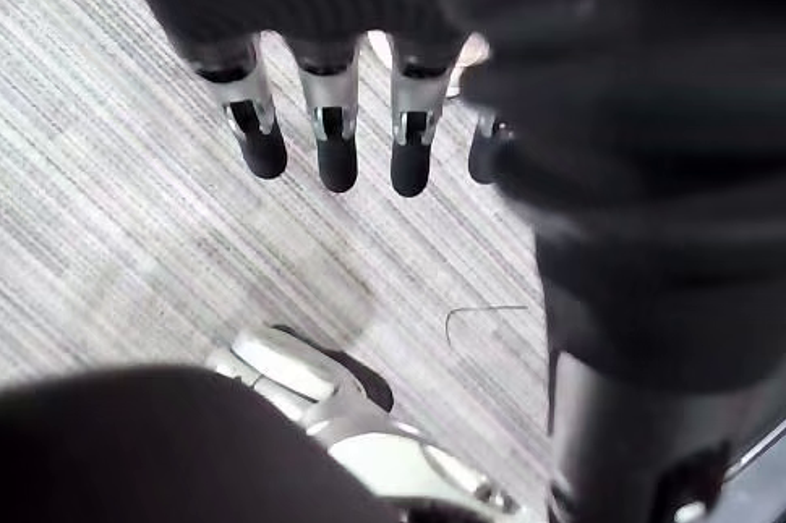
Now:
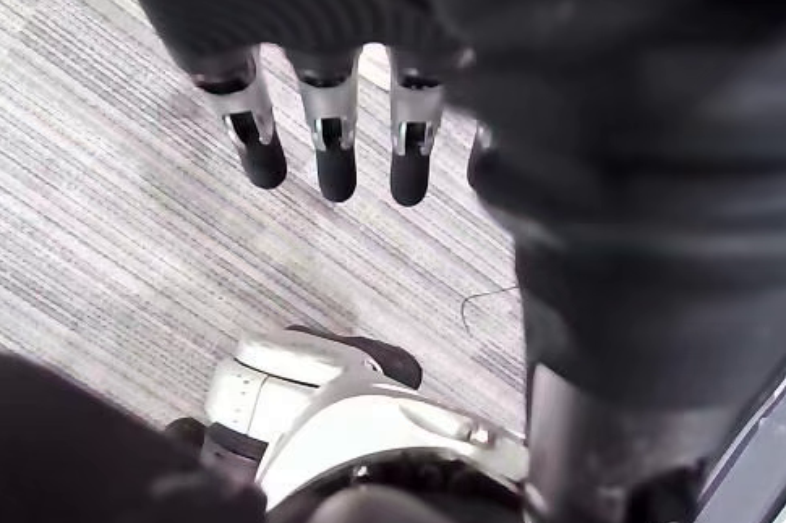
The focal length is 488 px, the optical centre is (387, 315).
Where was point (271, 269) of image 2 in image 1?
[263, 249]
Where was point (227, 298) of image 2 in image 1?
[214, 270]
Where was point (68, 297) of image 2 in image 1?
[58, 242]
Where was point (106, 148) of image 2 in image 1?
[117, 99]
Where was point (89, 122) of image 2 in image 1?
[105, 70]
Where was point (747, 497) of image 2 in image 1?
out of view
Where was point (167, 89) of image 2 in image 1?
hidden
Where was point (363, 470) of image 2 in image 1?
hidden
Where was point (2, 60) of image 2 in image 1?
out of view
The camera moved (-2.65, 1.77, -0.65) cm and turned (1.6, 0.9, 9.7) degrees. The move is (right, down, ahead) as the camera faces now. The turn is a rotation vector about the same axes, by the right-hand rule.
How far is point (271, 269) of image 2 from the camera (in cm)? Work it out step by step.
In image 1: (263, 249)
Lens distortion: small
With the camera's turn undone = (263, 249) rotated by (-1.6, -0.9, -9.7) degrees = (247, 285)
Disparity in x = 247 - 271 = -24 px
Pixels from centre = 247 - 387 = -140 px
Depth = (focal length · move right - pixels from centre · move ahead) / disparity = (488 · (-2.65) - (-140) · (-0.65)) / (-24) = (-1293.2 - 91) / (-24) = -1384.2 / (-24) = 57.7 cm
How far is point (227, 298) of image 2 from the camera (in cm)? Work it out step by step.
In image 1: (214, 270)
Lens distortion: small
With the camera's turn undone = (214, 270) rotated by (-1.6, -0.9, -9.7) degrees = (202, 314)
Disparity in x = 202 - 227 = -25 px
Pixels from centre = 202 - 387 = -185 px
Depth = (focal length · move right - pixels from centre · move ahead) / disparity = (488 · (-2.65) - (-185) · (-0.65)) / (-25) = (-1293.2 - 120.25) / (-25) = -1413.45 / (-25) = 56.5 cm
